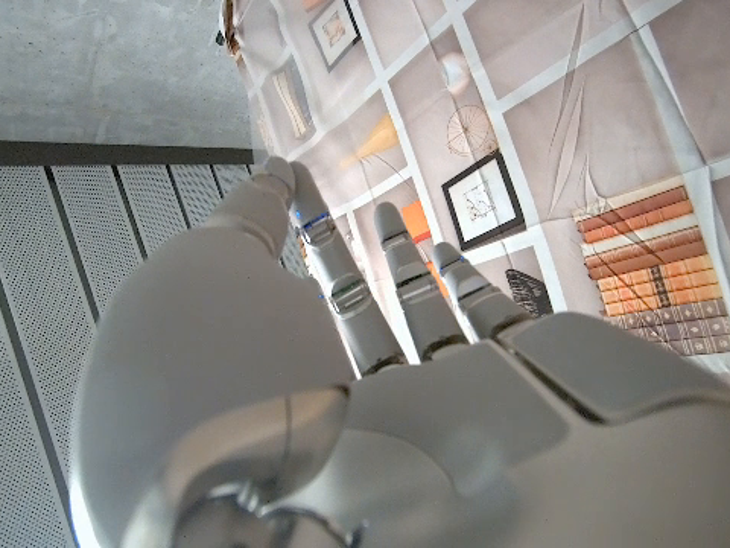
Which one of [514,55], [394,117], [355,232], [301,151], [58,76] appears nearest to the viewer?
[514,55]

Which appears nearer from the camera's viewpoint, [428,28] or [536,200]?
[536,200]

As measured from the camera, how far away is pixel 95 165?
44.91 inches

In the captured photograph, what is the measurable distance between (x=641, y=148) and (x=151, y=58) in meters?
1.19

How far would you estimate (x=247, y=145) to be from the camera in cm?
167.2

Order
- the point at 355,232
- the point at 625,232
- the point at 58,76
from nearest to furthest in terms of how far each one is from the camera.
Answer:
the point at 625,232 → the point at 355,232 → the point at 58,76

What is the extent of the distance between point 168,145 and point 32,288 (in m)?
0.73

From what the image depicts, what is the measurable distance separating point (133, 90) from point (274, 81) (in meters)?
0.60

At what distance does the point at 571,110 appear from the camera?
46.3 centimetres

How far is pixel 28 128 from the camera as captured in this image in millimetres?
955

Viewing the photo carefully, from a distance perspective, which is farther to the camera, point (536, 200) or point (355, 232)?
point (355, 232)

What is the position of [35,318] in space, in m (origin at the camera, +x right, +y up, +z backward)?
(-0.970, -0.121, -0.892)

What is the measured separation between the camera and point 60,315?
93.4cm

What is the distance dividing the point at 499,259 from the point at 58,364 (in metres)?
1.19

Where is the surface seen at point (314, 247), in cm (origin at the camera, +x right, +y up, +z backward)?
(-2.1, 1.0, -13.6)

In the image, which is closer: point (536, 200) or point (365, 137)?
point (536, 200)

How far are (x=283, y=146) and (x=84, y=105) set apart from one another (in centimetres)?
74.9

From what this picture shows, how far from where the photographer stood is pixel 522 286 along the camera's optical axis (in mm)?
525

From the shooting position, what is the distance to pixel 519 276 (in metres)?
0.53

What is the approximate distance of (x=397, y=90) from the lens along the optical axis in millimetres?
600

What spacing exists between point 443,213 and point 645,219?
248 millimetres

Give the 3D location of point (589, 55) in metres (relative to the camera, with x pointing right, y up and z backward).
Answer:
(0.265, 0.240, -0.445)

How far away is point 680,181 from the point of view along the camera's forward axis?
1.361 feet
